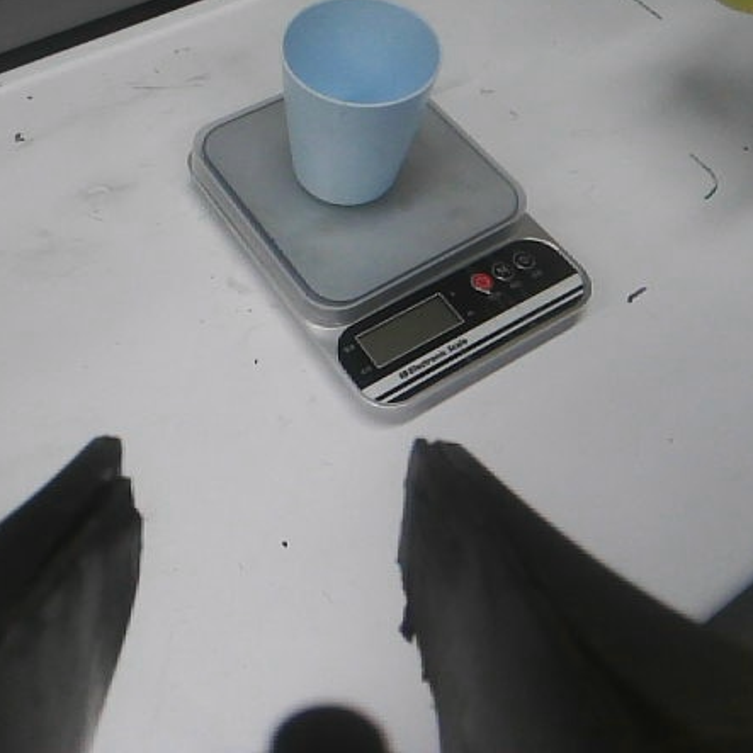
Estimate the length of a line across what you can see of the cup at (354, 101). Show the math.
True size ≈ 6.5 cm
Endpoints: (284, 101), (425, 101)
Apparent size = 425 - 284 = 141 px
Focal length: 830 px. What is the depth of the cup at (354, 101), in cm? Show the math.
Depth = focal length × true size / apparent size = 830 × 6.5 / 141 = 38.3 cm
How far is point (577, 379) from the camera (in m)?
0.429
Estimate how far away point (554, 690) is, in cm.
7.7
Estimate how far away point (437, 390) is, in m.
0.405
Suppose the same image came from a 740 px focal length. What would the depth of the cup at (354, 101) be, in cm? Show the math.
Depth = focal length × true size / apparent size = 740 × 6.5 / 141 = 34.1 cm
